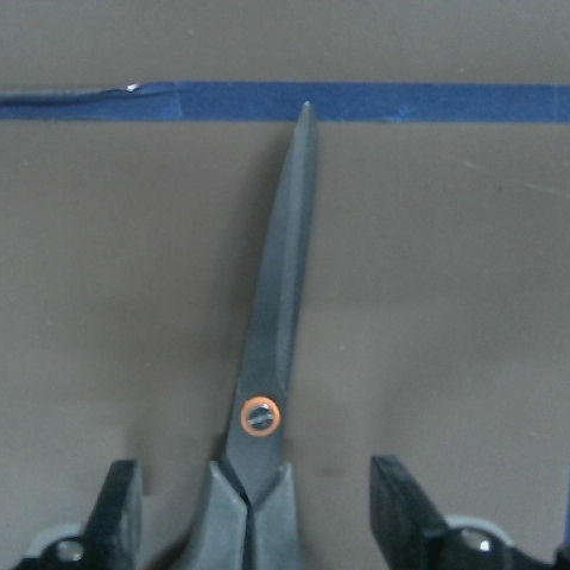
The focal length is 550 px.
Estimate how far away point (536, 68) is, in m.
0.15
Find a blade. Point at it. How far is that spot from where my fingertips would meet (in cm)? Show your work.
Where the fingertips would meet: at (253, 483), depth ≈ 16.0 cm
Blade: at (251, 462), depth ≈ 14.7 cm
Forward = object depth − fingertip depth = 14.7 − 16.0 = -1.3 cm
Right of the fingertips ≈ -0.2 cm
Down from the fingertips ≈ -1.1 cm
Total distance = √(forward² + right² + down²) = √((-1.3)² + (-0.2)² + (-1.1)²) = 1.7 cm
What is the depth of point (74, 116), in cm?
14.2
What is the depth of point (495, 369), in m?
0.16
